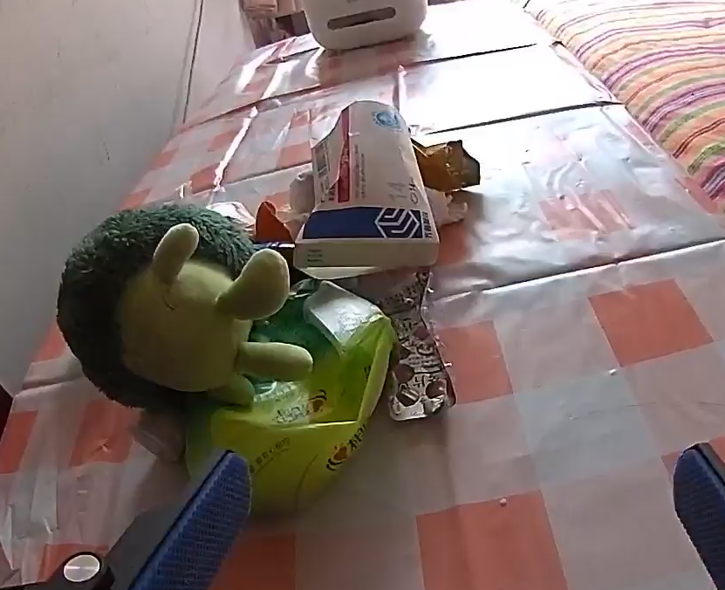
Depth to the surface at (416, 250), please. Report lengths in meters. 0.295 m
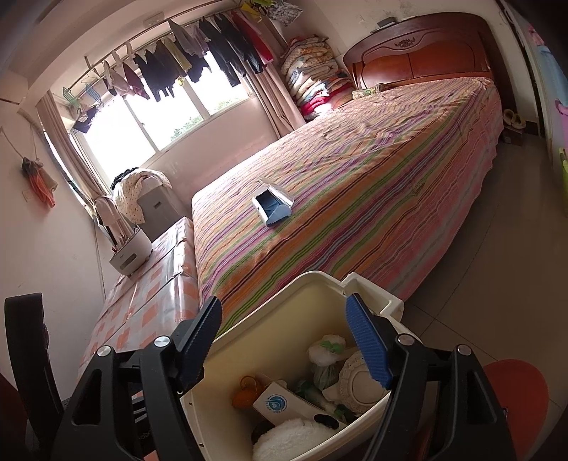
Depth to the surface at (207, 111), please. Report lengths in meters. 2.345 m
